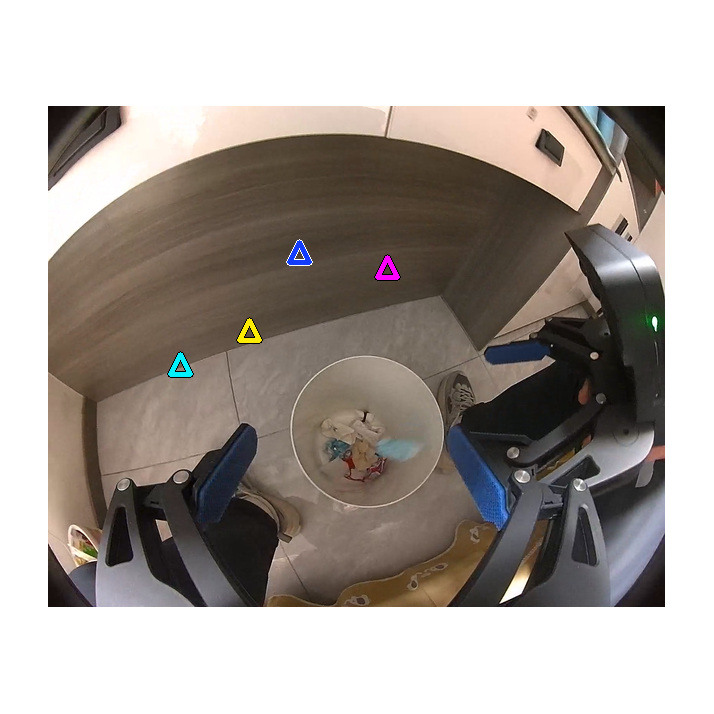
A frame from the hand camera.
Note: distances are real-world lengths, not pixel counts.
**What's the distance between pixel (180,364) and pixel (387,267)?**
68.2 cm

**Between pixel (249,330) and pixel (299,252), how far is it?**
28.0 cm

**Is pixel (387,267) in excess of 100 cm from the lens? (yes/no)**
no

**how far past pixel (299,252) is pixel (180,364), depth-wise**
13.9 cm

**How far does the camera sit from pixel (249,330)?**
62.3 cm

